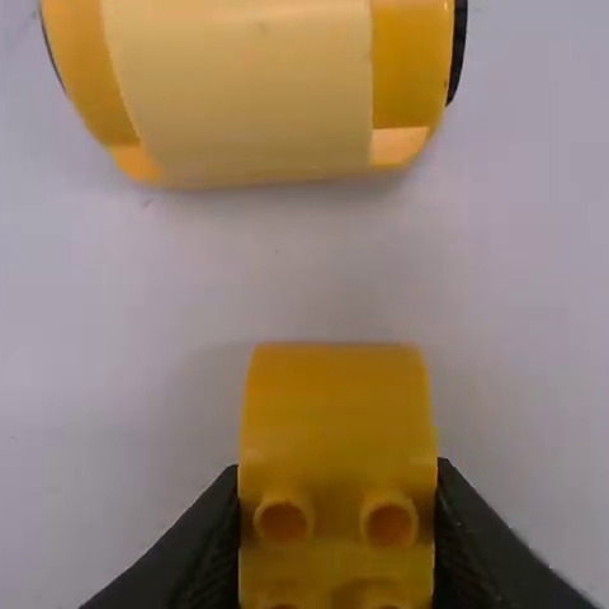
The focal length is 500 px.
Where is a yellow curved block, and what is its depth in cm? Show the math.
Position in the image: (339, 457)
Edge pixels: (239, 476), (435, 476)
Apparent size = 435 - 239 = 196 px
True size ≈ 3.1 cm
Depth = focal length × true size / apparent size = 500 × 3.1 / 196 = 7.9 cm
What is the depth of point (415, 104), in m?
0.073
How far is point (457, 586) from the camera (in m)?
0.070
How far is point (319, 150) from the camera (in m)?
0.074
